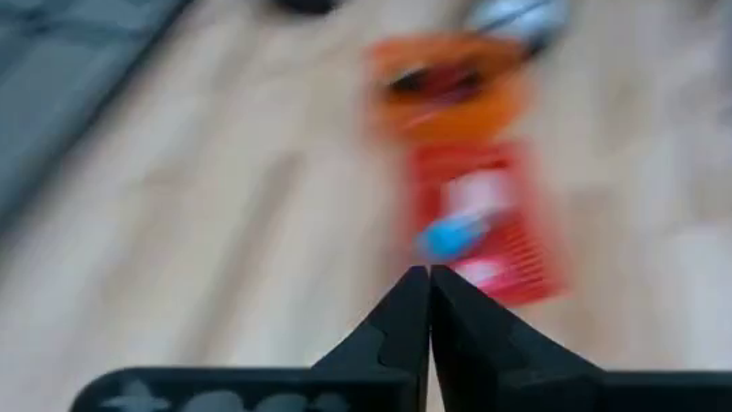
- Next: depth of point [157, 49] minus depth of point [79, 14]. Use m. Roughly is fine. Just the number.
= -1.54
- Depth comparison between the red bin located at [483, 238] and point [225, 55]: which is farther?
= point [225, 55]
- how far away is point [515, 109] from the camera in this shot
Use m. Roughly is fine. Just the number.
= 0.49
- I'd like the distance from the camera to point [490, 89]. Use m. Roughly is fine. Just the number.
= 0.50
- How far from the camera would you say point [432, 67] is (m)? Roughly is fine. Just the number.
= 0.50
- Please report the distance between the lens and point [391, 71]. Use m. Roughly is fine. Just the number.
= 0.50
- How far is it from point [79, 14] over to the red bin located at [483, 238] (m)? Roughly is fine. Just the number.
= 2.41
